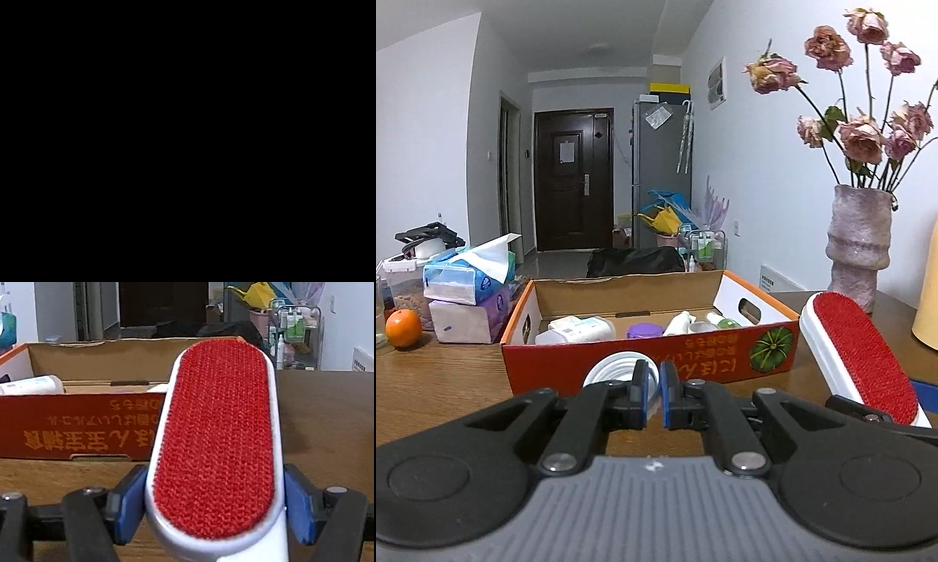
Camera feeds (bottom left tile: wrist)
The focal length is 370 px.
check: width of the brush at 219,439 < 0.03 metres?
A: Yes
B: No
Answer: B
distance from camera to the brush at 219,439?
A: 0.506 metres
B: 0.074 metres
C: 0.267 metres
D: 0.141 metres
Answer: D
